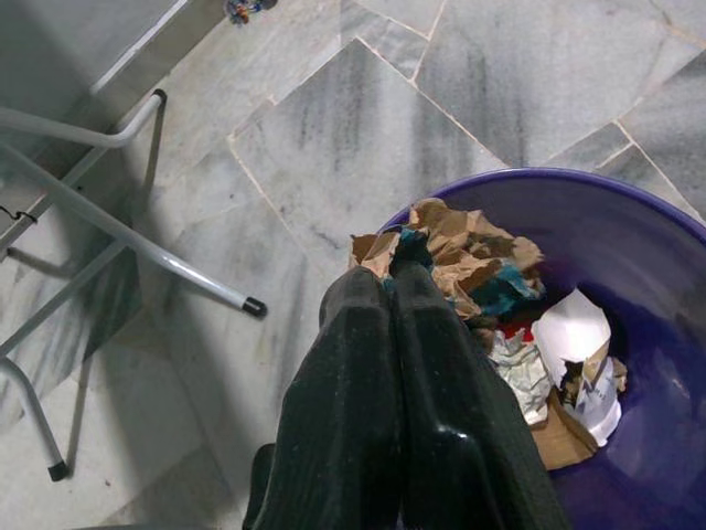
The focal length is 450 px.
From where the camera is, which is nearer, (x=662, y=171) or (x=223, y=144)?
(x=662, y=171)

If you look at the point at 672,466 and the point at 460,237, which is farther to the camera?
the point at 672,466

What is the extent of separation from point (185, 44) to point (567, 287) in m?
0.944

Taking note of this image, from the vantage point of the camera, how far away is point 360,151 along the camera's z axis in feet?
2.507

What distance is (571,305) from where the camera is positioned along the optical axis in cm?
47.0

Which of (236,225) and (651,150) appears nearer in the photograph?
(651,150)

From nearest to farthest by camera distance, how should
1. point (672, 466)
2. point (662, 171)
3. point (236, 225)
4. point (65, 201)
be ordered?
point (672, 466) < point (662, 171) < point (65, 201) < point (236, 225)

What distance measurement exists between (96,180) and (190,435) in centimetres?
63.9

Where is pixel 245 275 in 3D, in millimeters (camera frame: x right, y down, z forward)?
(-190, 24, 800)

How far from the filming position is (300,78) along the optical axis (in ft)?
2.808

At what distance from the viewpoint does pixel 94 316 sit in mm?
931

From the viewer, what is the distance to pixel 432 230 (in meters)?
0.116

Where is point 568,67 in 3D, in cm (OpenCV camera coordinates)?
(32.2, -28.8, 65.4)

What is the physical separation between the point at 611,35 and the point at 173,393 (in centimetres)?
91.3

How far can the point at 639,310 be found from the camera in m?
0.409

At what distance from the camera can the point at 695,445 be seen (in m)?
0.347

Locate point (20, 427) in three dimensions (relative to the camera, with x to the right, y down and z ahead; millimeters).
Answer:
(-703, 350, 947)

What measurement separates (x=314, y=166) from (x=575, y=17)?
469 mm

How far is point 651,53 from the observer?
0.612 metres

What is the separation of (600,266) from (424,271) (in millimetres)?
372

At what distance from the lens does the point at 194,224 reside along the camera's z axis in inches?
34.51

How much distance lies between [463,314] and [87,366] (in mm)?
1000

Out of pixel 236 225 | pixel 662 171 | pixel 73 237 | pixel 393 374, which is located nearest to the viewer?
pixel 393 374
